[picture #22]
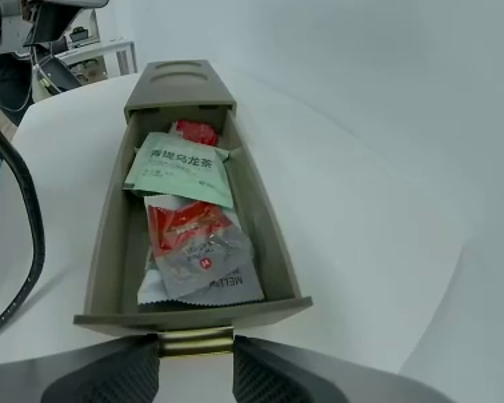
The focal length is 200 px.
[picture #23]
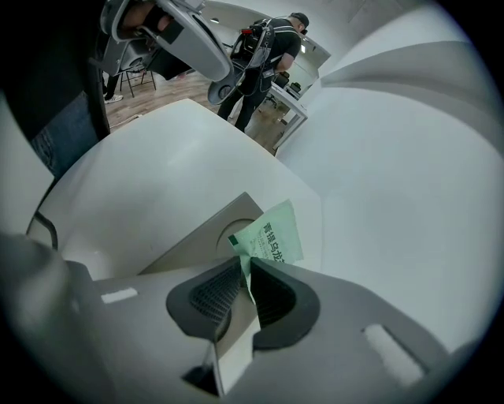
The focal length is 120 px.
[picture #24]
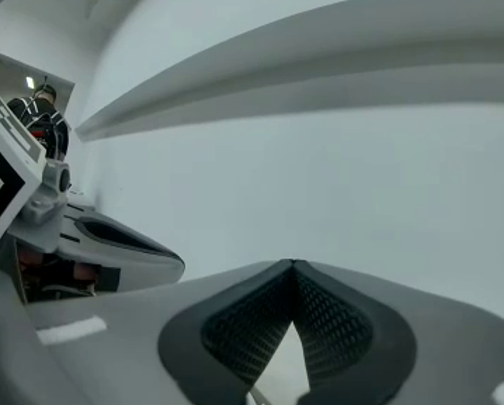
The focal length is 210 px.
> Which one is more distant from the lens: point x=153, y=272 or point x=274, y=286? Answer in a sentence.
Point x=153, y=272, it's more distant.
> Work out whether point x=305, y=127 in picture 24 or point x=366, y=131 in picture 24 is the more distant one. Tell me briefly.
Probably point x=305, y=127 in picture 24.
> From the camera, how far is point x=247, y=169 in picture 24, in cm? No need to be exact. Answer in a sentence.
The camera is 60 centimeters from point x=247, y=169 in picture 24.
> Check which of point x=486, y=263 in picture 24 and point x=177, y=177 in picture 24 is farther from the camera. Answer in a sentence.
Point x=177, y=177 in picture 24 is deeper.
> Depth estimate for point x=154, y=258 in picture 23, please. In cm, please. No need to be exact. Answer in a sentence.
It's roughly 13 centimeters from the lens.
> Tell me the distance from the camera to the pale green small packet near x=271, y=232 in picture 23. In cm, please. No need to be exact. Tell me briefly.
Close to 13 centimeters.
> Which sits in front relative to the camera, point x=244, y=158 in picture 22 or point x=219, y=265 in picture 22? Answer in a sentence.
Point x=219, y=265 in picture 22 is nearer the lens.
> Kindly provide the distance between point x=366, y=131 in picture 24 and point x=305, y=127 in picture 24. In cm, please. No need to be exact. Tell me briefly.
Straight line: 15 centimeters.
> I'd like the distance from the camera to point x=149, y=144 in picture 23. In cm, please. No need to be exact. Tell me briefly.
Depth: 19 centimeters.
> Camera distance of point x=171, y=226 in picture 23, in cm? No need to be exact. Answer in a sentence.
I'd say 16 centimeters.
